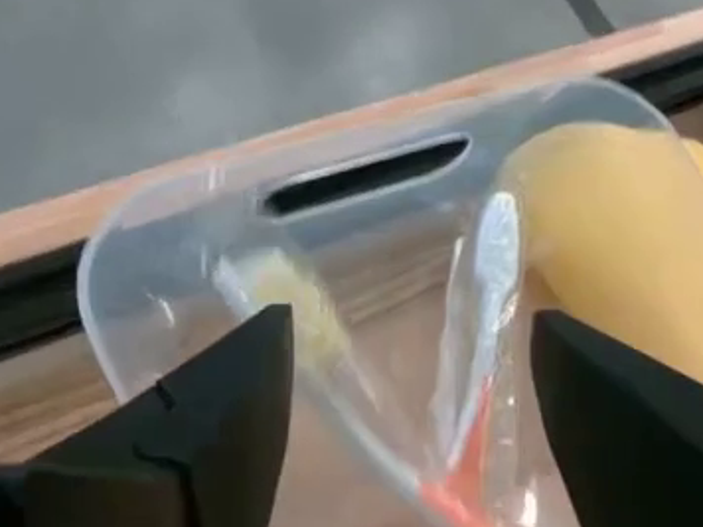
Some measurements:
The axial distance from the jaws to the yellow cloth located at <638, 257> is 8.4 centimeters.
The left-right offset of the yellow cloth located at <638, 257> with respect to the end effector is 7.6 centimeters right.
